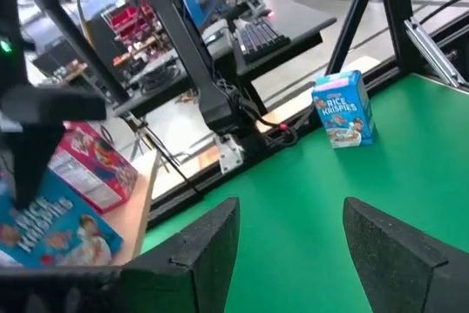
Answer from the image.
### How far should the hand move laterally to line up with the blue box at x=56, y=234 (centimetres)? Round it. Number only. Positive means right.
-21

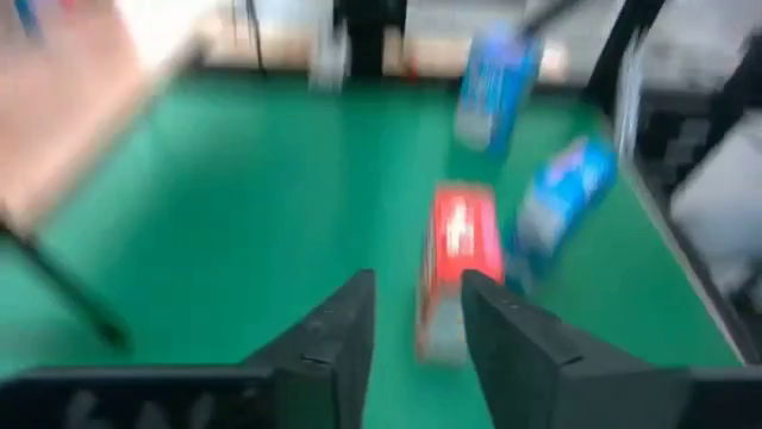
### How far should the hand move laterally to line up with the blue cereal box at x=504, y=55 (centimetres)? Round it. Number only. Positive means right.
+12

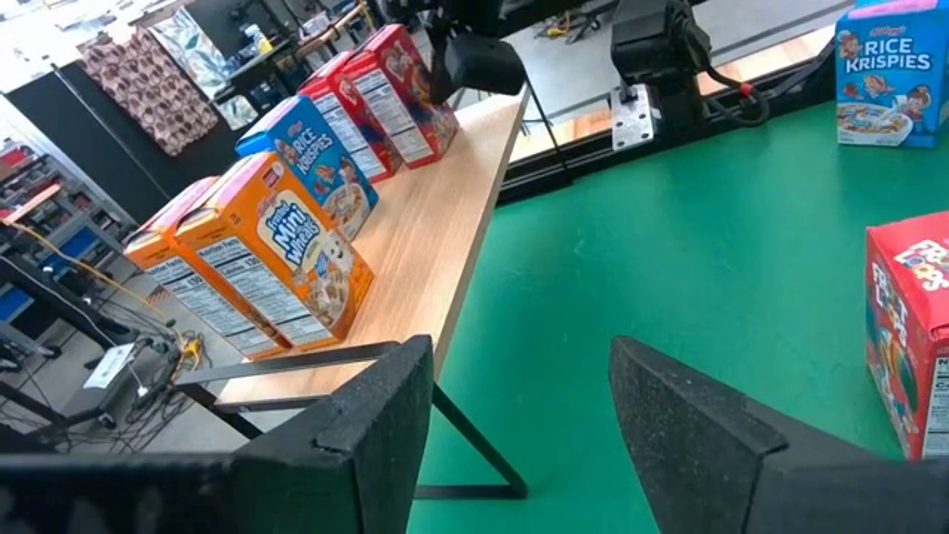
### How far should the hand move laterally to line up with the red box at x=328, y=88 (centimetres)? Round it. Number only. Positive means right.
-16

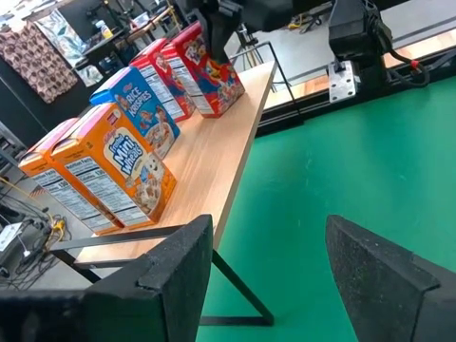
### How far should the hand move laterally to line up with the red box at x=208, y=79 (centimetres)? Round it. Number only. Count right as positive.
-6

